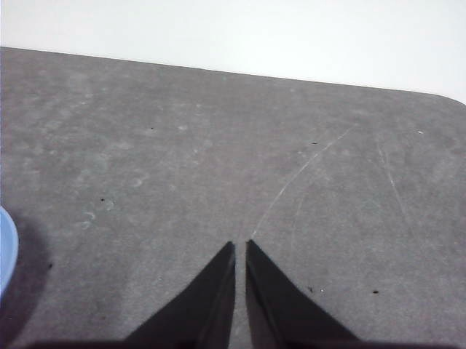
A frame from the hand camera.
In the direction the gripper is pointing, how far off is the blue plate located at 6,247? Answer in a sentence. Moving straight along its axis, the tool tip reaches the level of the blue plate located at 6,247 after 9.4cm.
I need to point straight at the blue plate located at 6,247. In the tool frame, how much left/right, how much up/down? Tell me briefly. Go 16.5cm to the left and 6.1cm down.
